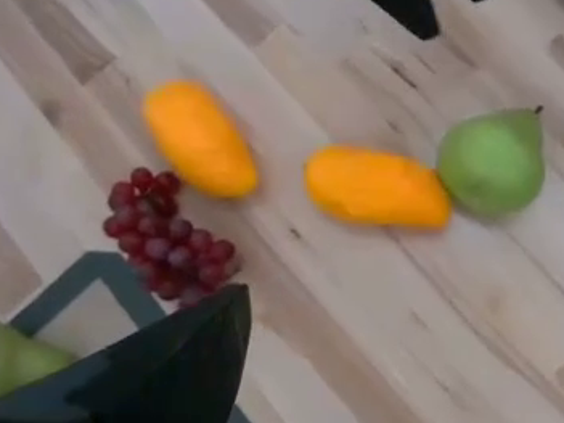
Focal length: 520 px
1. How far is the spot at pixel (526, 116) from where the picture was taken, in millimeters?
about 362 millimeters
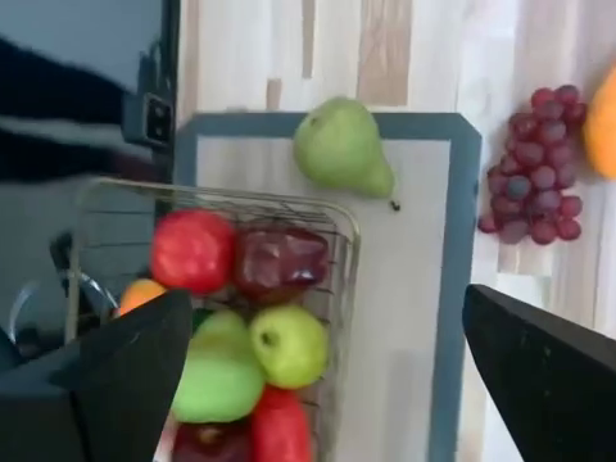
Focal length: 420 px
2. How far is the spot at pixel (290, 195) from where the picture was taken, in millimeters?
about 406 millimeters
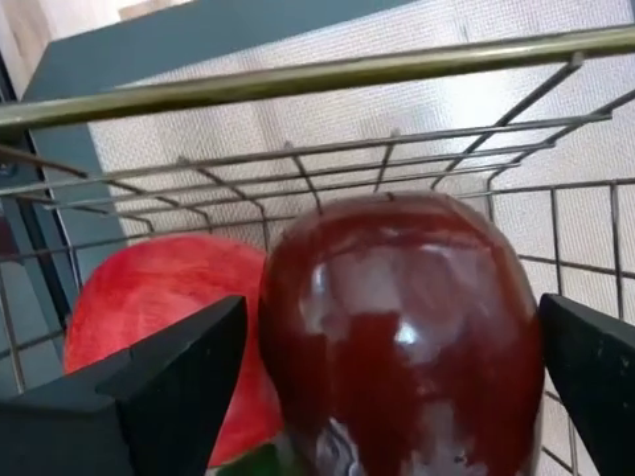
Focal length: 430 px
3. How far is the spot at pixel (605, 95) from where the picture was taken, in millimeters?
about 180 millimeters
